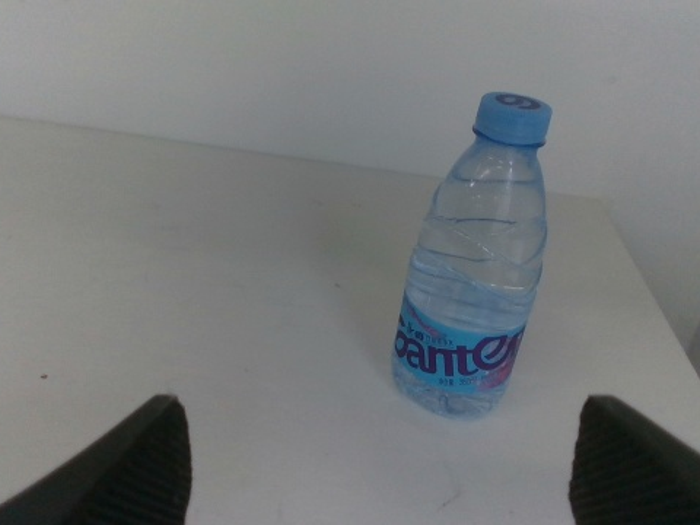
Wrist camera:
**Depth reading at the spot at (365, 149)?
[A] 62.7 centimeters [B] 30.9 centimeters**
[A]

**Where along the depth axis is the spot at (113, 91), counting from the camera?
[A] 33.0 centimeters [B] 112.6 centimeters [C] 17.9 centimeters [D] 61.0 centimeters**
[D]

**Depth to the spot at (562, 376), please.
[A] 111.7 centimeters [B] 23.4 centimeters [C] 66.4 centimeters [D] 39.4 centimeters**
[D]

